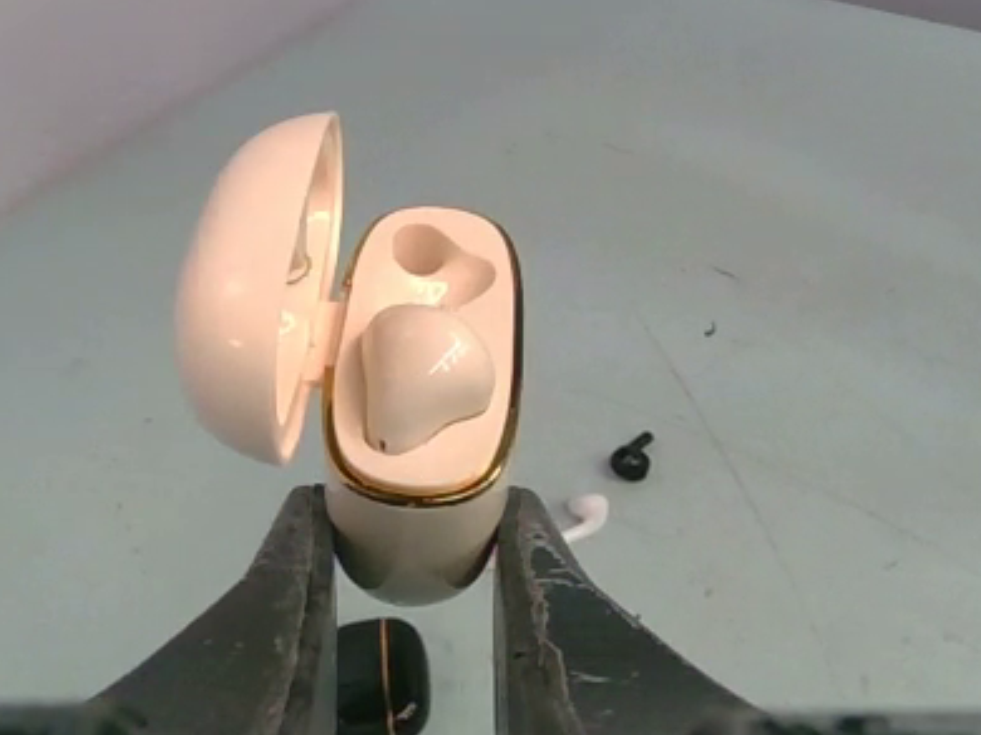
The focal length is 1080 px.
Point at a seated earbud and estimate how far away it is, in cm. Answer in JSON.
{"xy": [421, 351], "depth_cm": 11.7}
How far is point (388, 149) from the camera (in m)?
0.723
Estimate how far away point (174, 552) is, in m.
0.496
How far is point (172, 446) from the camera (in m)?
0.546
